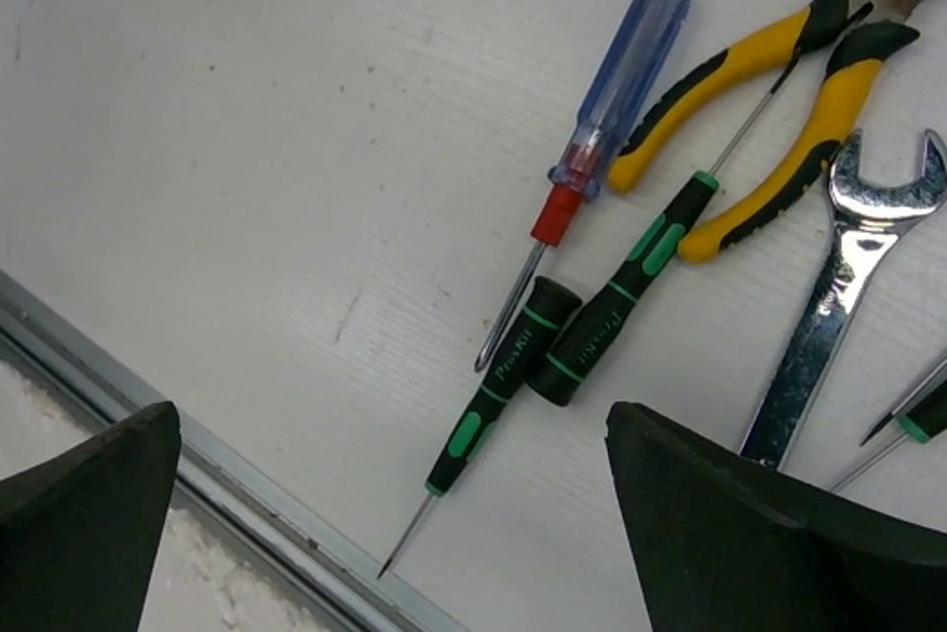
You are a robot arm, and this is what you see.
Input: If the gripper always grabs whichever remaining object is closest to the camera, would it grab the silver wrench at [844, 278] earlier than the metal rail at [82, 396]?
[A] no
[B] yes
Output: [B] yes
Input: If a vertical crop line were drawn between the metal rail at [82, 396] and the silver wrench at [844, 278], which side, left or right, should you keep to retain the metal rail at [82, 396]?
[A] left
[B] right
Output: [A] left
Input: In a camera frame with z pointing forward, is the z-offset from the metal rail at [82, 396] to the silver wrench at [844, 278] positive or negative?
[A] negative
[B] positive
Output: [A] negative
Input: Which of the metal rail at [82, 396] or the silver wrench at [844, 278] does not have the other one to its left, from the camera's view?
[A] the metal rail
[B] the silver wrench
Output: [A] the metal rail
